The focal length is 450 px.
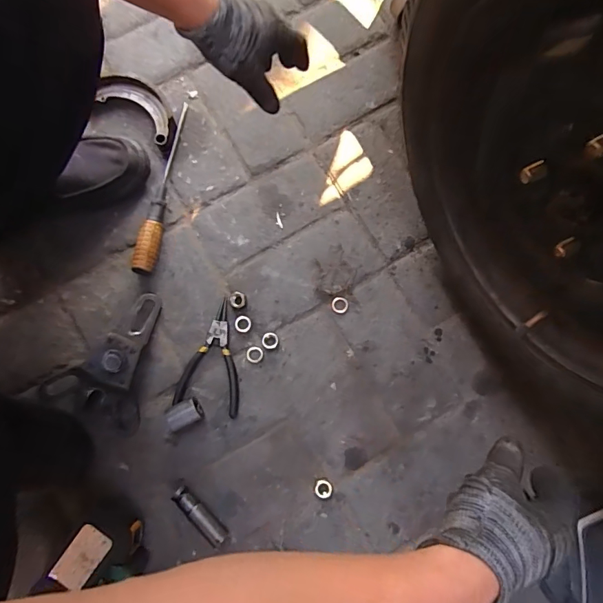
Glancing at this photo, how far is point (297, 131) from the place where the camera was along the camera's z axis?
63.2cm

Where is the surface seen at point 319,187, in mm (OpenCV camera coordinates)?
(25, -158, 616)

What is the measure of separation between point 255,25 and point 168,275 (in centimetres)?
31.1

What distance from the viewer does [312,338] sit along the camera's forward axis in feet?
1.895

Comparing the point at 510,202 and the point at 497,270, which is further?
the point at 497,270

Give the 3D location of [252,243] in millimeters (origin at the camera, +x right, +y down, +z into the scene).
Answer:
(-66, -78, 600)

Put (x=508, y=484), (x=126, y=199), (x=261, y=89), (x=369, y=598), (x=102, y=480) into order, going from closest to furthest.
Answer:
(x=369, y=598), (x=508, y=484), (x=261, y=89), (x=102, y=480), (x=126, y=199)

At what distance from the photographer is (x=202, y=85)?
0.642m

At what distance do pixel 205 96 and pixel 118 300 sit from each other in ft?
1.033

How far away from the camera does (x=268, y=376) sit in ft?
1.858

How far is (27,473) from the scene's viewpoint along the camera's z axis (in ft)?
1.664

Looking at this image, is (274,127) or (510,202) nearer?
(510,202)

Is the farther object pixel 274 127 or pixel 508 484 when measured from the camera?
pixel 274 127

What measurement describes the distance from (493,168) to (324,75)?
345 mm

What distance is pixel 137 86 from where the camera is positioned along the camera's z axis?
23.80 inches

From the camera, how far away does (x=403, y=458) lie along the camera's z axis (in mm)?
549

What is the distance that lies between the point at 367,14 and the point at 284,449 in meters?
0.629

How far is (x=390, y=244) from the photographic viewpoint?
0.602 meters

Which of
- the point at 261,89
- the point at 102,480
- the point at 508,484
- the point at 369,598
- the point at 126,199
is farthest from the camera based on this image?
the point at 126,199

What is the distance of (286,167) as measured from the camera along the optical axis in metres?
0.623

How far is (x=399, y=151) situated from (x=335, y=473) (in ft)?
1.451

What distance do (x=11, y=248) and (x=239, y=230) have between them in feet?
1.000

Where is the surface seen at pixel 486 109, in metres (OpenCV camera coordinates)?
(0.161, -0.167, 0.387)
